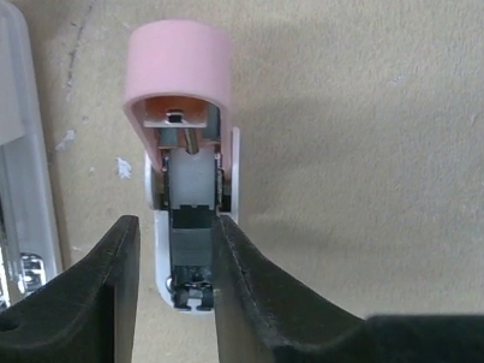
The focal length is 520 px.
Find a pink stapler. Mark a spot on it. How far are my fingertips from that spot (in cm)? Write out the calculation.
Where the fingertips would meet: at (174, 226), depth ~ 15.0 cm
Pink stapler: at (179, 49), depth ~ 9.9 cm
Forward = object depth - fingertip depth = 9.9 - 15.0 = -5.1 cm
Right of the fingertips ~ 0.1 cm
Down from the fingertips ~ -3.9 cm
Straight-line distance = sqrt(forward**2 + right**2 + down**2) = sqrt((-5.1)**2 + 0.1**2 + (-3.9)**2) = 6.4 cm
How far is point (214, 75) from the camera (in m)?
0.101
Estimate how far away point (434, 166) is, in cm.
16.7
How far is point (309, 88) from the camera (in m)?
0.165
